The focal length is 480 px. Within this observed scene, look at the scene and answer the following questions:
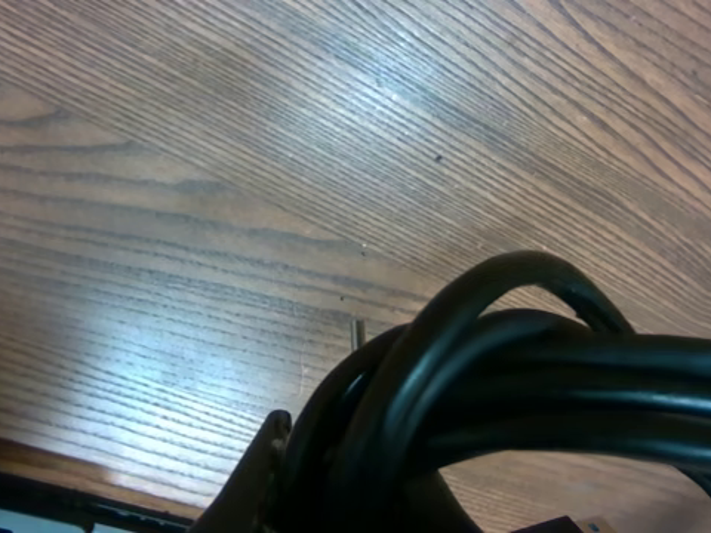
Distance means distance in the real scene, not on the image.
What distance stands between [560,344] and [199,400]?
0.249 meters

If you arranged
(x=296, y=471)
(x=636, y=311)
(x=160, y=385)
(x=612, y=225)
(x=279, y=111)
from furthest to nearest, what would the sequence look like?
(x=636, y=311) → (x=612, y=225) → (x=160, y=385) → (x=279, y=111) → (x=296, y=471)

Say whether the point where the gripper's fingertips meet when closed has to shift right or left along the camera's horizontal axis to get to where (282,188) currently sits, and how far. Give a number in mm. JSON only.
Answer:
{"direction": "left", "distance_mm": 36}

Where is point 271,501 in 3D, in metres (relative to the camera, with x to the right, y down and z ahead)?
(-0.011, 0.031, 0.063)

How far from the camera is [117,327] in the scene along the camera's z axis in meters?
0.259

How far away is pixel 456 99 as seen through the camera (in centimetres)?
25.8

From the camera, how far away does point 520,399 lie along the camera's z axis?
0.073 metres

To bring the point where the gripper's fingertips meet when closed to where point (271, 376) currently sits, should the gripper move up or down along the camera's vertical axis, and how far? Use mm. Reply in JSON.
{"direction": "down", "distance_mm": 32}

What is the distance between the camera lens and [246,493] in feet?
0.203

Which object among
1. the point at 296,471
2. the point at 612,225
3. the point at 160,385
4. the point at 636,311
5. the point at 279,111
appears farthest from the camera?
the point at 636,311

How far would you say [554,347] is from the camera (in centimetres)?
7.5

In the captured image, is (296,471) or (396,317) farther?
(396,317)

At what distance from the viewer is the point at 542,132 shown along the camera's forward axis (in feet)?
0.893

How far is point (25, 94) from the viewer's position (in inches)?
8.65

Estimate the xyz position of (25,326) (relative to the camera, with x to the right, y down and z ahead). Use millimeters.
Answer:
(-175, 32, 250)

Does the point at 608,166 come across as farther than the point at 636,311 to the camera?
No

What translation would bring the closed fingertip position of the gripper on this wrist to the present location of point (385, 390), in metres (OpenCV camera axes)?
(0.007, -0.016, -0.026)

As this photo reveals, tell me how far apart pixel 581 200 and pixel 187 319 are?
0.239 metres

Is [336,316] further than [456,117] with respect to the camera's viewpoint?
Yes

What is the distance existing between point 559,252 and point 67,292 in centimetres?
28.1

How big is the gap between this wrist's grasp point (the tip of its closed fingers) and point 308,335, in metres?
0.188

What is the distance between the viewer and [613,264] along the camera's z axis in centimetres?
30.6

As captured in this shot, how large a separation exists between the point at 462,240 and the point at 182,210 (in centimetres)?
15.6

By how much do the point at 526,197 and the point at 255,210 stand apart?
0.509 ft

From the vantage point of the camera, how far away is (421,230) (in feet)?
0.904

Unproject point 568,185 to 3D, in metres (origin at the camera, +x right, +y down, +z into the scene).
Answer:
(0.125, -0.048, 0.284)

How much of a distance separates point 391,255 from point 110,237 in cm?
15.1
